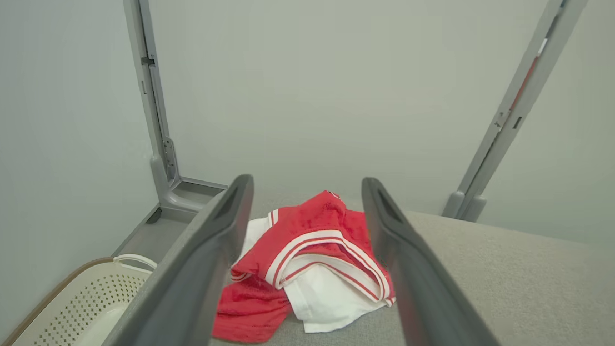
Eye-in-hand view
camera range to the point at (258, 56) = 0.733 meters.
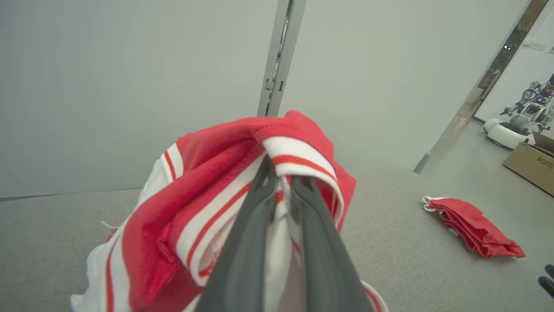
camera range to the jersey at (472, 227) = 0.410 meters.
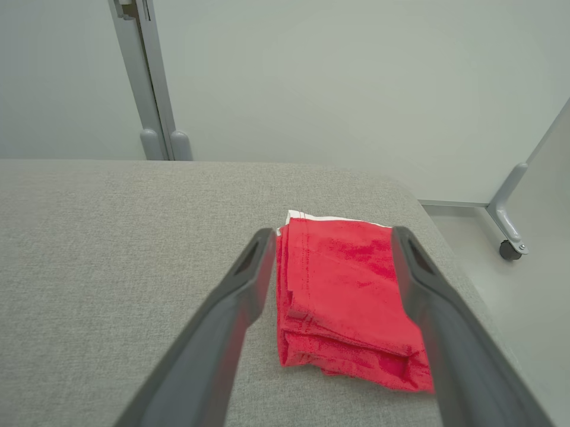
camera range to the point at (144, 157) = 0.780 meters.
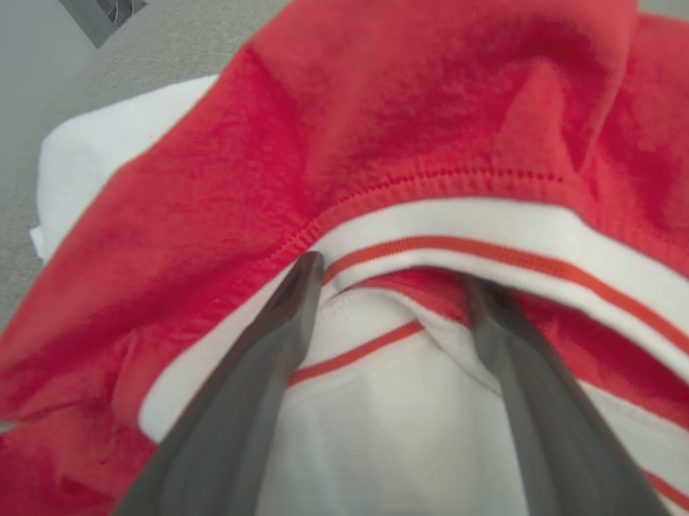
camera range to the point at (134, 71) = 0.182 meters.
